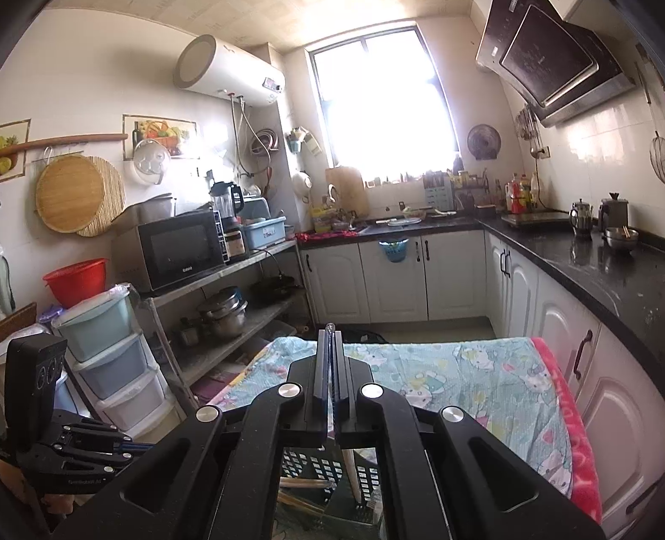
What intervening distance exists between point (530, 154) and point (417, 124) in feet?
3.226

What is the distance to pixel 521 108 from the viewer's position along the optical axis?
4.148 feet

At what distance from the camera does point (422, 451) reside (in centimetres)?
5.1

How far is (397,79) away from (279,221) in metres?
1.687

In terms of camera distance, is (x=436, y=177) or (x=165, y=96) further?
(x=436, y=177)

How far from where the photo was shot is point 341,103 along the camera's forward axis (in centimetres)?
207.4

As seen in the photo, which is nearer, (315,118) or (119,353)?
(119,353)

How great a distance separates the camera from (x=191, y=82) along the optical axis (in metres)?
1.129

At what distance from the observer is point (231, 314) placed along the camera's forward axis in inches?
46.93

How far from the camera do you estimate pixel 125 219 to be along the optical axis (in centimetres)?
81.5

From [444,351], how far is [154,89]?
1.983 m

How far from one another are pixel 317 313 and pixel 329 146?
1.474 meters

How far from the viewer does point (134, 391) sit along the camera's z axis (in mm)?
664

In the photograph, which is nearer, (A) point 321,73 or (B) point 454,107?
(B) point 454,107

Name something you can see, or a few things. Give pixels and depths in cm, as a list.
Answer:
- microwave [174, 250]: 91.0 cm

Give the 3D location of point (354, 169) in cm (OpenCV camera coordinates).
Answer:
(18.8, -85.6, 209.3)

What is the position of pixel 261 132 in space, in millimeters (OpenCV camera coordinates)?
(-575, -1132, 1867)

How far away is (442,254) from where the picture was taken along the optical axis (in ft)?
5.005
